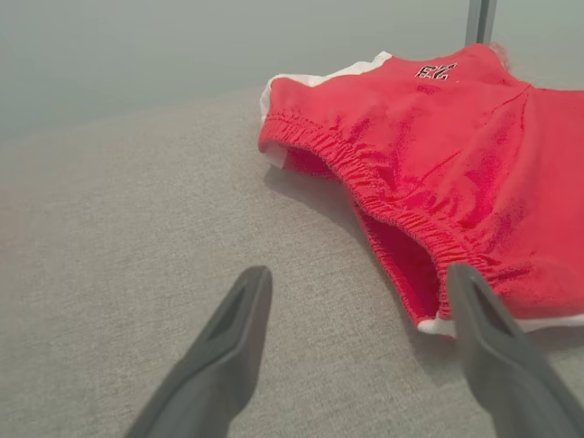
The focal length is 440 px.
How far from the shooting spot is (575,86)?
1.225 feet

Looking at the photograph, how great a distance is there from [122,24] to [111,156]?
16.20 inches

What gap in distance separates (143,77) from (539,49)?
1.821ft

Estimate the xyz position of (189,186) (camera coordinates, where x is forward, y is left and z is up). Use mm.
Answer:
(295, 63, 20)

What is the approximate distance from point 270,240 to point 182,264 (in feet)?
0.150

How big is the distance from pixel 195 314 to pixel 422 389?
107 millimetres

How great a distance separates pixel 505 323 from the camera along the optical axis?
0.076 metres

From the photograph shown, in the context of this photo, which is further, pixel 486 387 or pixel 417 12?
pixel 417 12

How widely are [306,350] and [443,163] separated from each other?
0.460 ft

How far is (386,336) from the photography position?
19.1 cm

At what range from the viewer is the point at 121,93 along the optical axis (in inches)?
28.55

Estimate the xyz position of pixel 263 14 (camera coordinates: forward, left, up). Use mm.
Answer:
(714, 42, 312)

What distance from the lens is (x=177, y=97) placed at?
748mm

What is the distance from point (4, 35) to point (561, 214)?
0.712 m

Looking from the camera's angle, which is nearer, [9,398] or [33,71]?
[9,398]

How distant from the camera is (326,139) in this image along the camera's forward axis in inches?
9.41

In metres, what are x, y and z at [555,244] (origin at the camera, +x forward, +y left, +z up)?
(0.209, -0.134, -0.012)

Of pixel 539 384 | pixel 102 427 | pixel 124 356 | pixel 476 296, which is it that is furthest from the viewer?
pixel 124 356

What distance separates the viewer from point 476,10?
797 mm

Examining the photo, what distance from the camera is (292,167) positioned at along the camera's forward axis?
292mm

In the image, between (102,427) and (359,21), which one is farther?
(359,21)

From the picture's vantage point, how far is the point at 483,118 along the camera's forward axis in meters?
0.295

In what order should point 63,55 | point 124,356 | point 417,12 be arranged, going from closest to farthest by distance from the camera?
point 124,356
point 63,55
point 417,12
